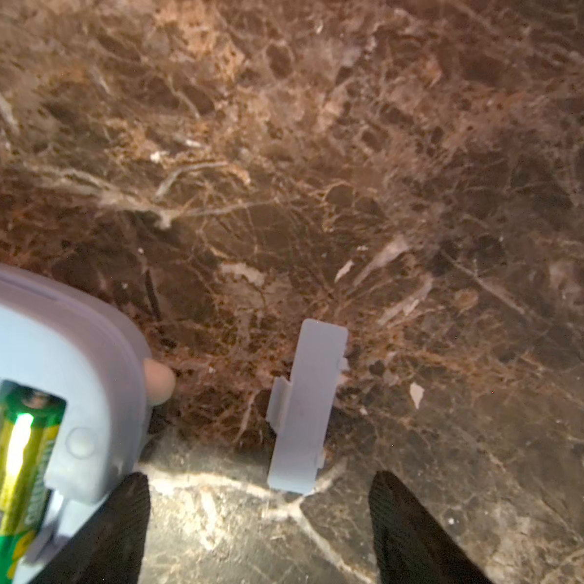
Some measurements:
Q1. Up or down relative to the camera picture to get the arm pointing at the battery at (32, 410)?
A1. Up.

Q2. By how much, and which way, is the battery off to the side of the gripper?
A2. 5.5cm to the left.

